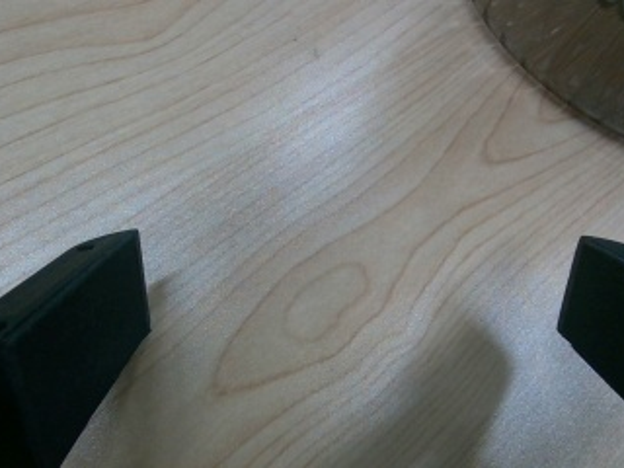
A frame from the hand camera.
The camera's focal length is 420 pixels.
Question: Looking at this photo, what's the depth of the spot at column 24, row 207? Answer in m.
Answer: It's 0.102 metres away.

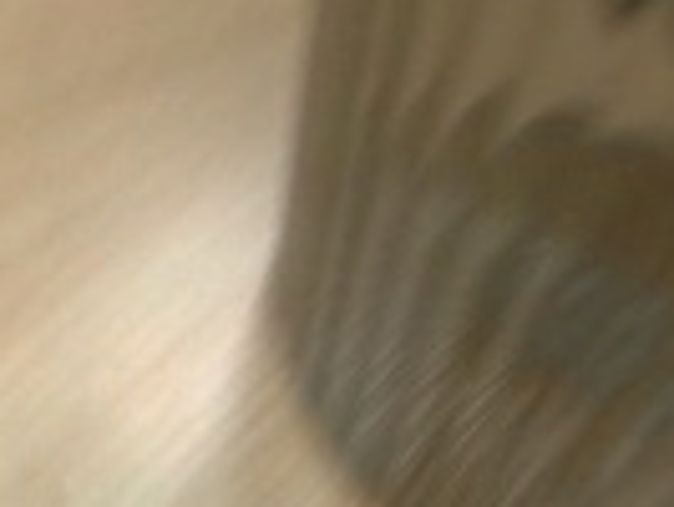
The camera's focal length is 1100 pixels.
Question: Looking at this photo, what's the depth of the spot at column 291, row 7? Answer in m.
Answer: It's 0.354 metres away.

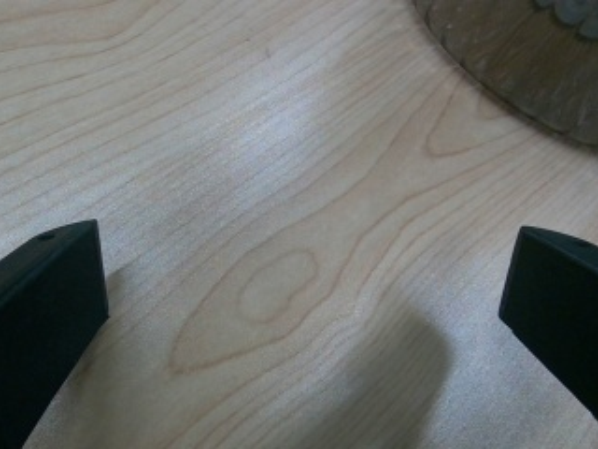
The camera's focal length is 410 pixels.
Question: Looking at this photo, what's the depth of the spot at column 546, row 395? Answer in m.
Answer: It's 0.107 metres away.

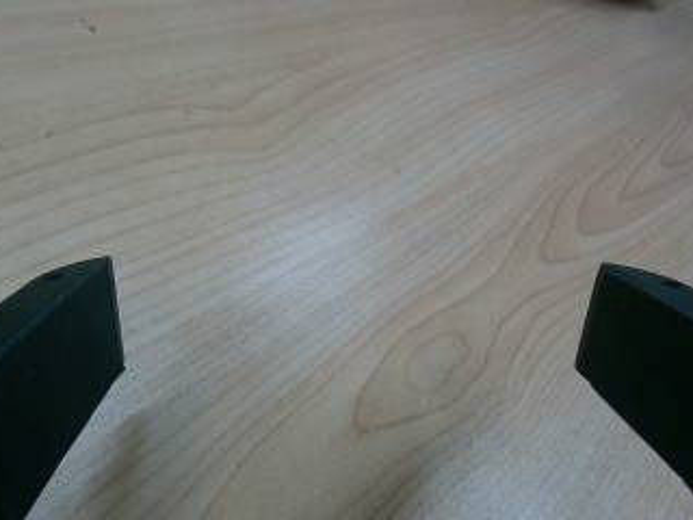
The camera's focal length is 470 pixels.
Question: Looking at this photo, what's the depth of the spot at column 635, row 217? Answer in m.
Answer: It's 0.205 metres away.

